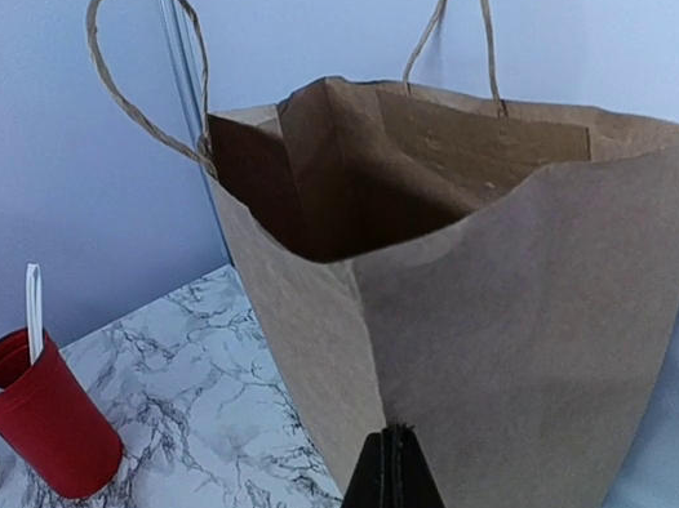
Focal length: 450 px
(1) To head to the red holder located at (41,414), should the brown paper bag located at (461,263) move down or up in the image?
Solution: Down
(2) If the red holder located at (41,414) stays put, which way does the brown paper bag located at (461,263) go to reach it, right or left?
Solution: Left
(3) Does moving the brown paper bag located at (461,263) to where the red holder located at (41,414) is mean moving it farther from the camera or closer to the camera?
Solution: Farther
